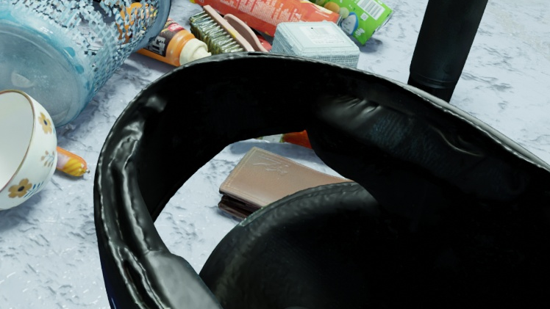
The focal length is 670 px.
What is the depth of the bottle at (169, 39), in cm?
88.8
